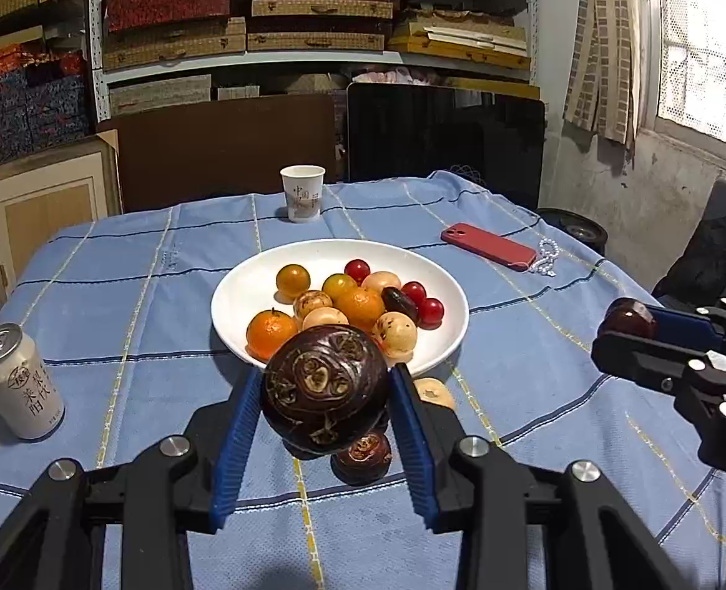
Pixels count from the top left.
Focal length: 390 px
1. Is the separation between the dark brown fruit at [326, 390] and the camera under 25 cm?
yes
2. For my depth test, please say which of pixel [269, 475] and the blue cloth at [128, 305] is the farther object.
the blue cloth at [128, 305]
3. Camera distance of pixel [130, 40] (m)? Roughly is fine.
about 0.93 m
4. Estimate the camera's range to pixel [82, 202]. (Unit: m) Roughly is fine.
about 1.06 m
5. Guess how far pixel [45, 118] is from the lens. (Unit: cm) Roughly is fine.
about 97 cm
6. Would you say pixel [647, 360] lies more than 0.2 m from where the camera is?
no
